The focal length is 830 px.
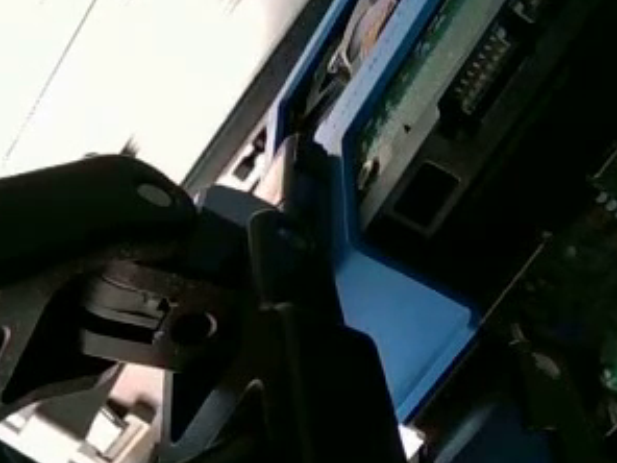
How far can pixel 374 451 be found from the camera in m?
0.084

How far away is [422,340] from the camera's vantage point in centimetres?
13.1

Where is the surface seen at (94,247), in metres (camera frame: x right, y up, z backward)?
(-0.025, -0.002, -0.098)

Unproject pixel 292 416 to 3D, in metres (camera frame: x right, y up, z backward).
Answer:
(-0.002, -0.019, -0.083)

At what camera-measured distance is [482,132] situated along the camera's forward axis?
12.4 centimetres

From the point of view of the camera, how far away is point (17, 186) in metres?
0.099

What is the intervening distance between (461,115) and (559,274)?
0.362 meters

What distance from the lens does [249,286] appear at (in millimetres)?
109

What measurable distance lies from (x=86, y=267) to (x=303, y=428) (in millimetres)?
35

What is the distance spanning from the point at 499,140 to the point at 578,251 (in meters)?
0.355

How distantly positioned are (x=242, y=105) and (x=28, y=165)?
0.464 feet

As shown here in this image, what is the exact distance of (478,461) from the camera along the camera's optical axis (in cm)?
11.5

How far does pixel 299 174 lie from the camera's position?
150mm

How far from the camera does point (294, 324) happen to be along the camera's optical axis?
0.095 metres

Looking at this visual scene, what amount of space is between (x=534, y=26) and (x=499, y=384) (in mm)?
52

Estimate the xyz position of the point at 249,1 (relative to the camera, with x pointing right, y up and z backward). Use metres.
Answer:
(-0.031, 0.120, -0.440)

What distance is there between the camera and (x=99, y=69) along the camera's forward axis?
18.48 inches
